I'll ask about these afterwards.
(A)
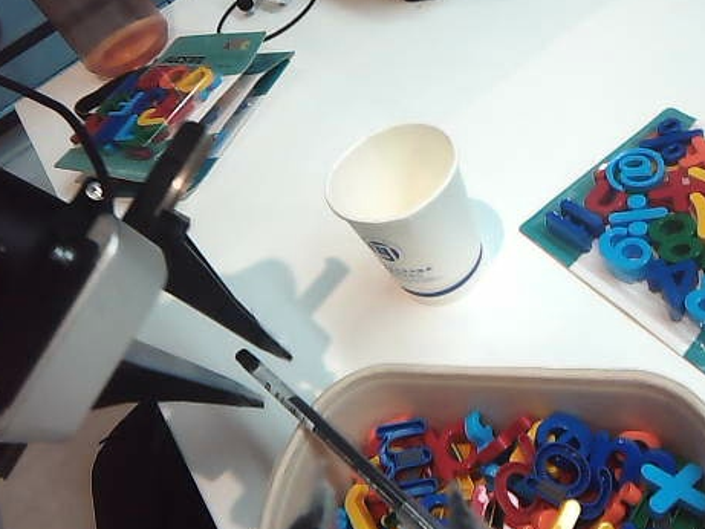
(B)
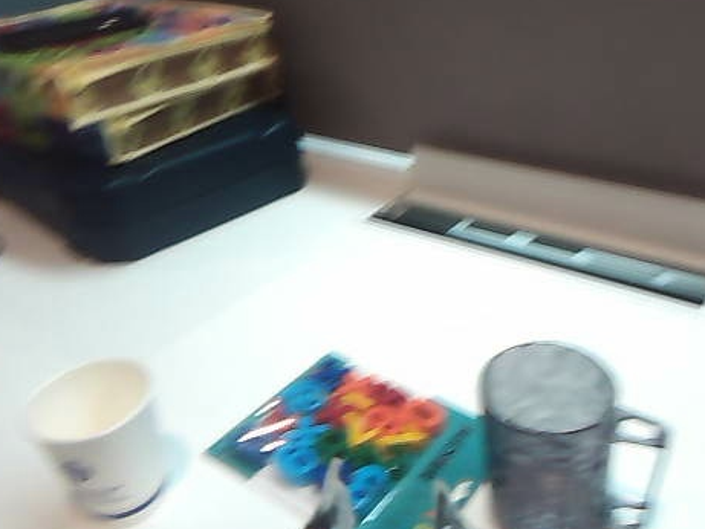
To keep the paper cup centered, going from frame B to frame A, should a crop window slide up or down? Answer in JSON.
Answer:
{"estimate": "up"}
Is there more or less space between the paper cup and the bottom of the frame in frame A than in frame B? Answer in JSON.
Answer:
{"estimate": "more"}
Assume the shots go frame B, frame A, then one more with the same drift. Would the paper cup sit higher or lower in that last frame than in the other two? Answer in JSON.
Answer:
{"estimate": "higher"}
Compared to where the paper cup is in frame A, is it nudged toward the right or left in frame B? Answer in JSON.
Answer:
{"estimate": "left"}
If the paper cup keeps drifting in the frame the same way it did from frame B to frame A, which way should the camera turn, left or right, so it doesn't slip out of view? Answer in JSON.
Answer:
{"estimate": "right"}
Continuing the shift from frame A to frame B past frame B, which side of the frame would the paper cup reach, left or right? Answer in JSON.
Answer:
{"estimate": "left"}
